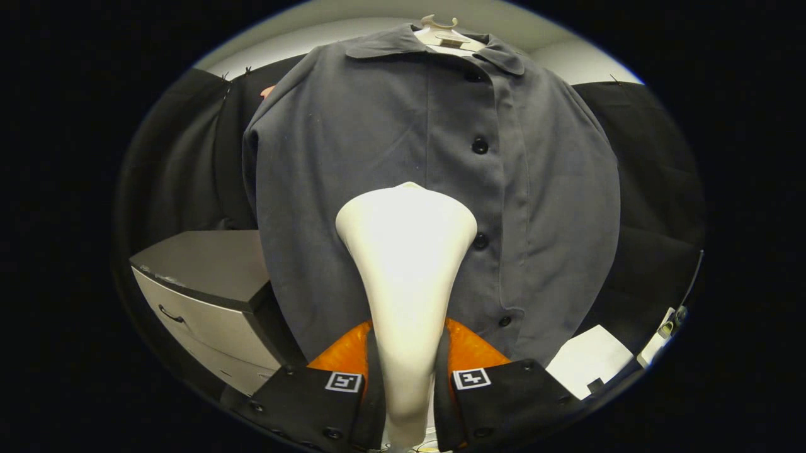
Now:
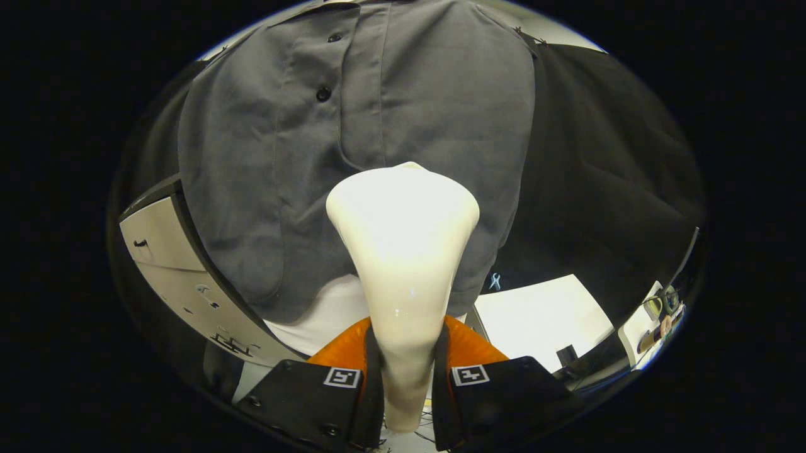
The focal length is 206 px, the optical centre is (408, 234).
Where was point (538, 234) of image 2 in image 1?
hidden
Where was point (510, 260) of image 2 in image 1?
hidden
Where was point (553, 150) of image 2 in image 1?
hidden
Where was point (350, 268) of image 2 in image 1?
hidden
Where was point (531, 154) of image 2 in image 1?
hidden
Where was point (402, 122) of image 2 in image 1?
[544, 259]
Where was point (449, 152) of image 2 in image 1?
[566, 279]
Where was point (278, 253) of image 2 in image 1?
hidden
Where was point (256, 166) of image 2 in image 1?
hidden
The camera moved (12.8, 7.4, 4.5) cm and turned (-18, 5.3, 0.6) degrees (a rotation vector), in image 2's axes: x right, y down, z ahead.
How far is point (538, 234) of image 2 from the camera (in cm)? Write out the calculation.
Same point in image 1: hidden, so can't triangulate
Estimated depth ≈ 93.3 cm
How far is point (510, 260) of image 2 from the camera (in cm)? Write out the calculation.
Same point in image 1: hidden, so can't triangulate
Estimated depth ≈ 110.7 cm
